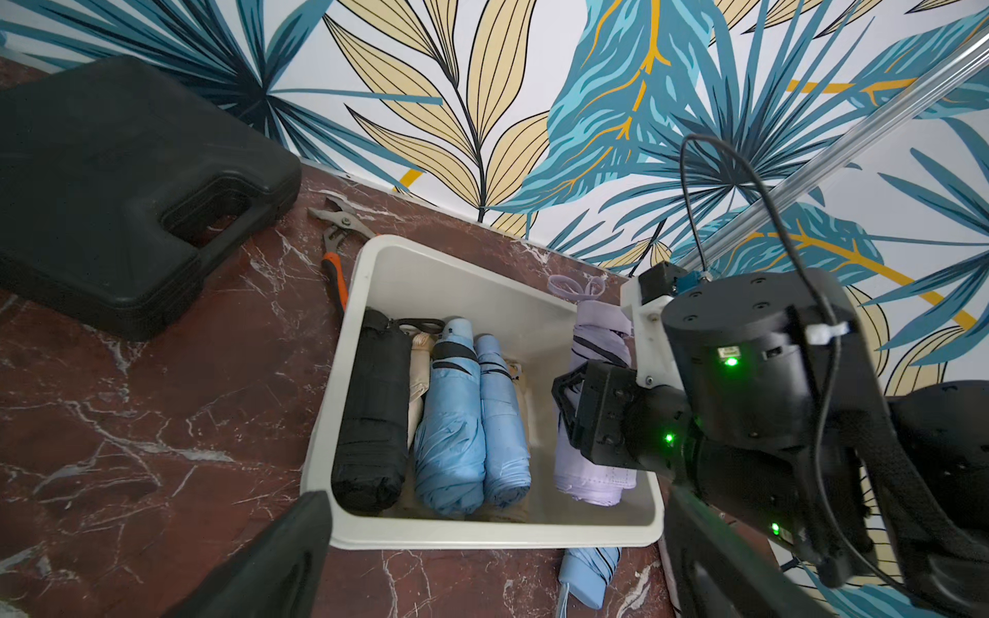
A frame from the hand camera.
If the image were flipped top to bottom before planning, on which side, right or left, would the black moulded case at pixel (x=122, y=197) appear? -> left
Is 'go right' good advice for getting the gripper to the black umbrella at pixel (x=372, y=407), judging by the camera view? -> no
